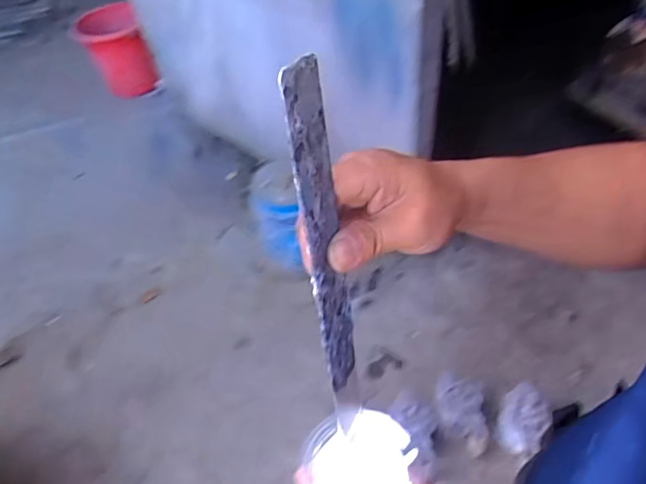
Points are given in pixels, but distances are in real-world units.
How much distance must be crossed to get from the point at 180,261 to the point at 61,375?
0.677 m

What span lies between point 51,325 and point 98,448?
1.654 ft

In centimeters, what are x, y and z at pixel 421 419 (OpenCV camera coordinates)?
(24.3, 43.8, 126.5)

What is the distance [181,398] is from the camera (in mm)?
1569

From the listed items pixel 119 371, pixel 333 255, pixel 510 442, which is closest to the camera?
pixel 333 255

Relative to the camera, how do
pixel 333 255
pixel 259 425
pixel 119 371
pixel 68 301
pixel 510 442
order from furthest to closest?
pixel 68 301 > pixel 119 371 > pixel 259 425 > pixel 510 442 > pixel 333 255

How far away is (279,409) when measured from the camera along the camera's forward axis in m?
1.506

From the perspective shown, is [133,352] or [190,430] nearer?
[190,430]

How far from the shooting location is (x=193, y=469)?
141.9 centimetres

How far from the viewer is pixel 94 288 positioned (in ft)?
6.977

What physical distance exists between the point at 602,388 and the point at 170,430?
1.256 meters

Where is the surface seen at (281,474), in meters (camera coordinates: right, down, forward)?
(-0.110, 0.624, 1.379)

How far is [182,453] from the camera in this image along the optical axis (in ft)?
4.766

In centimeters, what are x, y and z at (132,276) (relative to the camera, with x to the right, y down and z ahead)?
(-78.6, 14.0, 211.9)

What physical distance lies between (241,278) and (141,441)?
65.5 cm

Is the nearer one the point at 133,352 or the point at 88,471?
the point at 88,471

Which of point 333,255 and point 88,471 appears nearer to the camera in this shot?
point 333,255

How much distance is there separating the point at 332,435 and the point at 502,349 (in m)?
1.388

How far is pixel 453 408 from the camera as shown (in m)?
1.297

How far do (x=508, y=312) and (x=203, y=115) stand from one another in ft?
5.530

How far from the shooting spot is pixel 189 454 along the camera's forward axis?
4.751ft

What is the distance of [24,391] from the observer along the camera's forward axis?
1.610 meters

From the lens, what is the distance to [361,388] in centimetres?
149.4
